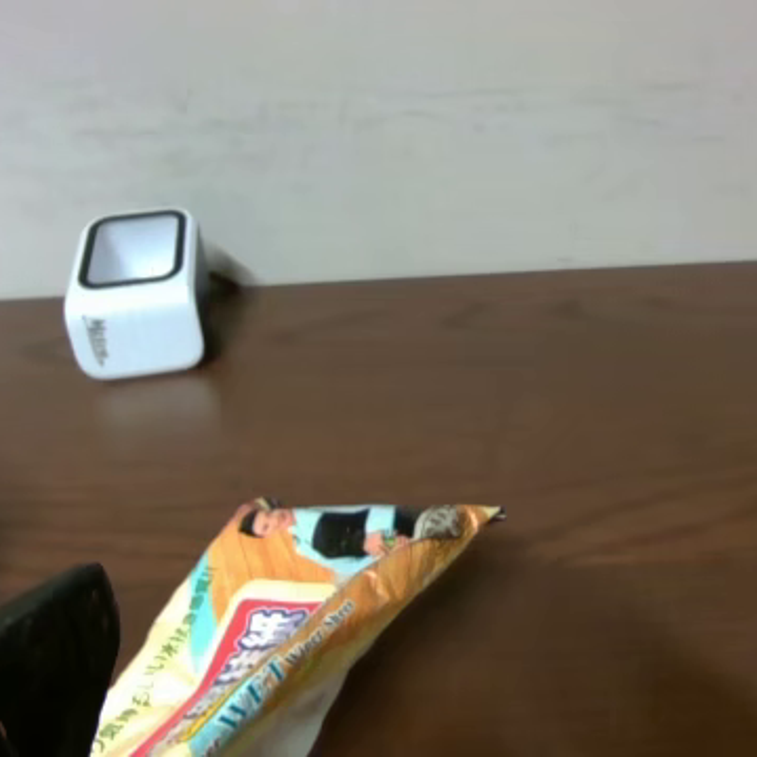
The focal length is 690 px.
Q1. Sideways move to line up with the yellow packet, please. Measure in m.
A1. 0.053 m left.

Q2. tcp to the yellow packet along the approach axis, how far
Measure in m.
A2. 0.128 m.

